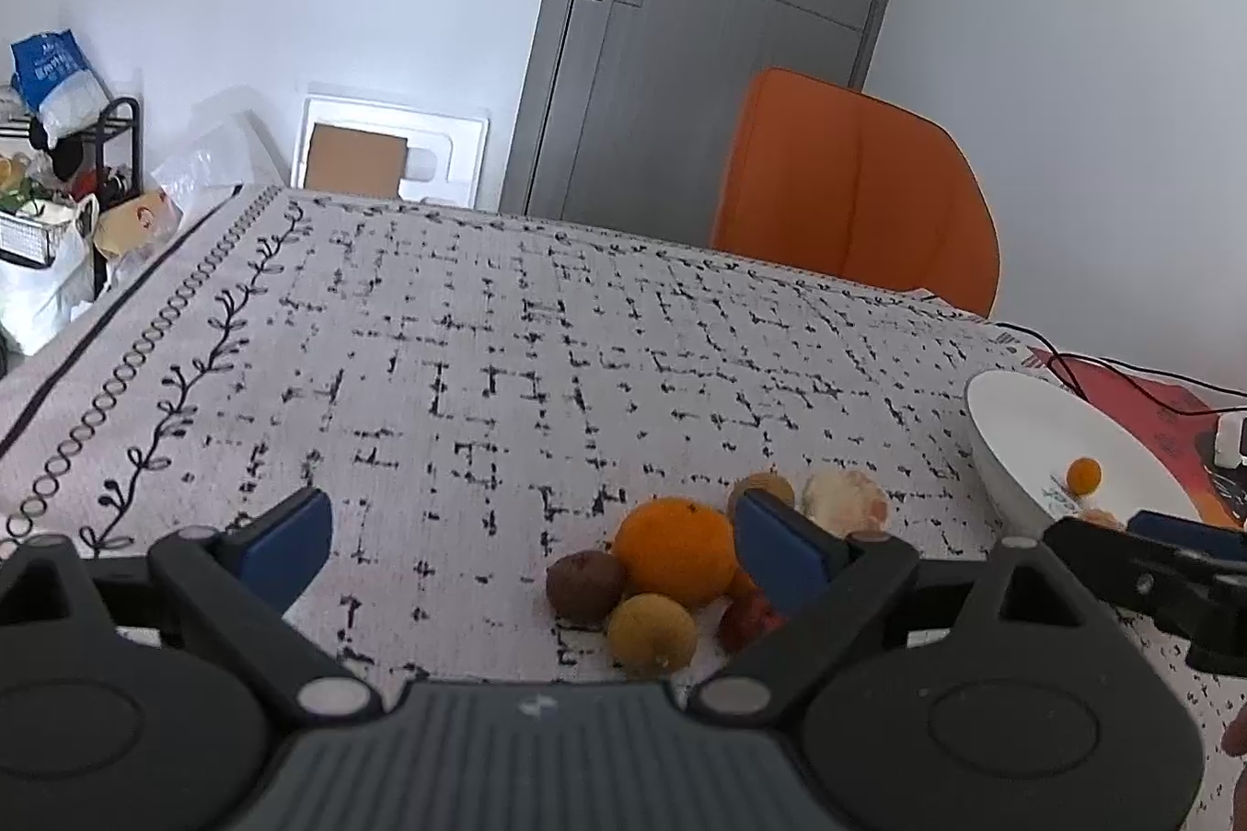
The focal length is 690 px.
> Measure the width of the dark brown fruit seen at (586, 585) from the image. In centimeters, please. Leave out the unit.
2.5
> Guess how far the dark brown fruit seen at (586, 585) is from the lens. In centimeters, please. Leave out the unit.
20.4
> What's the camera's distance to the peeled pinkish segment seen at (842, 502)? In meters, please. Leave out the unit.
0.268
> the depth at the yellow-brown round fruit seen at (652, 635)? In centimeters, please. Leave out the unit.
18.9
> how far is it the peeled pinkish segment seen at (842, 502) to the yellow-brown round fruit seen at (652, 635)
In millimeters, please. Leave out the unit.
126
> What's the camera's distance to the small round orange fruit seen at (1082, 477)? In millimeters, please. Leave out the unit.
315
